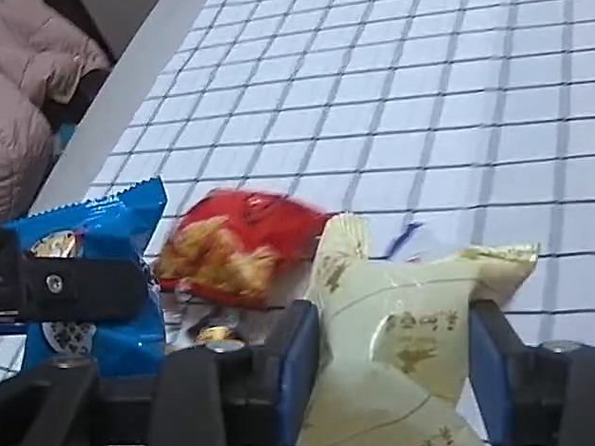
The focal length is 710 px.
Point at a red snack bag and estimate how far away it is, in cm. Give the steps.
Position in the image: (226, 251)
Edge pixels: (226, 303), (252, 191)
Span in the image = sqrt((252 - 226)^2 + (303 - 191)^2) = 115 px
Real span: about 6.9 cm
Depth = focal length * real span / span in the image = 710 * 6.9 / 115 = 42.6 cm
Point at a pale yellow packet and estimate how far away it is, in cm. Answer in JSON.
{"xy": [385, 432], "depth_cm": 12.8}
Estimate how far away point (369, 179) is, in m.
0.49
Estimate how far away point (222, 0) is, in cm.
77.1
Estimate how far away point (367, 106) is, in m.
0.55
